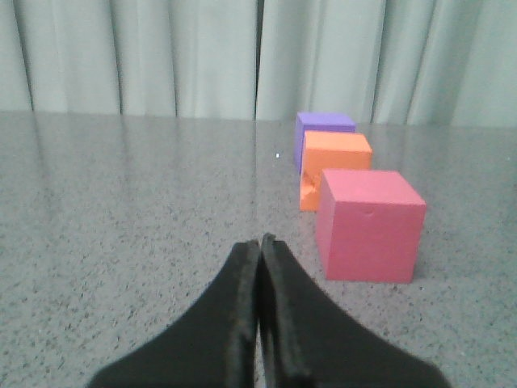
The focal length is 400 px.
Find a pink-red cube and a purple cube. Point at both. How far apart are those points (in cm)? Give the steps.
Pink-red cube: at (372, 212), depth ≈ 25.4 cm
Purple cube: at (308, 120), depth ≈ 45.9 cm
Offset across the image ≈ 8.9 cm
Depth offset = 45.9 − 25.4 = 20.5 cm
Straight-line distance = √(offset across the image² + depth offset²) = √(8.9² + 20.5²) = 22.3 cm
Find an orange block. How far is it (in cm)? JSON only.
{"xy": [327, 149], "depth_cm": 34.7}
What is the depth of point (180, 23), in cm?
66.9
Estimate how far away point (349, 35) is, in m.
0.66
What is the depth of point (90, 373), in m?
0.20
